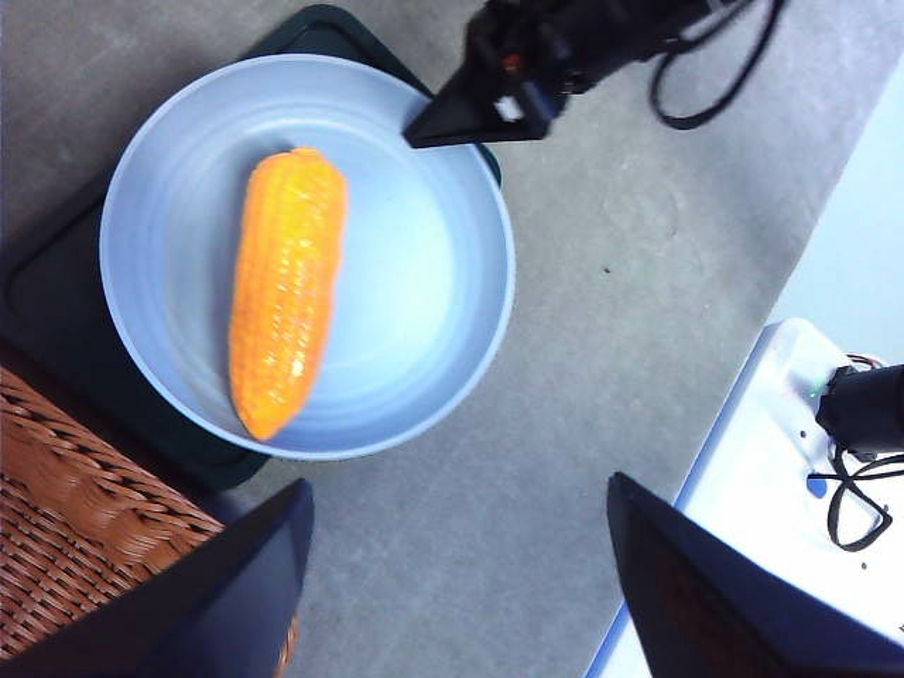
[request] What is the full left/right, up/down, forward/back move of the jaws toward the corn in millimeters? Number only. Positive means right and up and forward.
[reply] (-82, 6, 194)
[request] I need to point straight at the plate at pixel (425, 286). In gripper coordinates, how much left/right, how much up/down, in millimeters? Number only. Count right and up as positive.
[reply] (-23, -30)
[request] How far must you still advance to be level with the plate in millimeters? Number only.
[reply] 256
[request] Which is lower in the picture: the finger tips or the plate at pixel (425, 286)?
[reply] the finger tips
